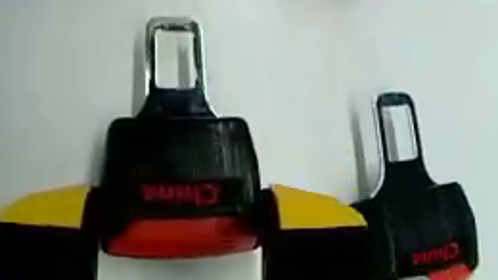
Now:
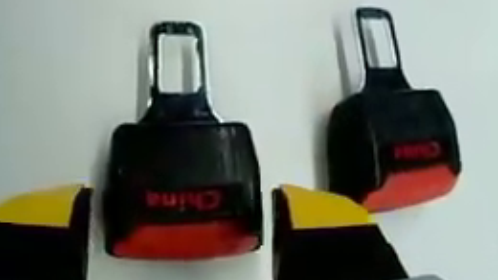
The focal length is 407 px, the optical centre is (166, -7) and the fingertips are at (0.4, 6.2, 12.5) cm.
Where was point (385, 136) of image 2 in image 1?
[403, 242]
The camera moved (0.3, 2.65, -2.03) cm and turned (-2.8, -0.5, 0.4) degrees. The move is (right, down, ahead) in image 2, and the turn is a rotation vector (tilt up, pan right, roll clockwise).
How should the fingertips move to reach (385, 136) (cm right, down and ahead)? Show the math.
In image 1: (403, 242)
Lens distortion: too large to triangulate
Depth by eye ≈ 12.6 cm
Right of the camera ≈ 7.9 cm
Down from the camera ≈ 5.2 cm
From the fingertips = (right, down, depth) − fingertips = (7.9, 5.2, 12.6) − (0.4, 6.2, 12.5) = (7.5, -1.0, 0.1) cm
Between the fingers? no
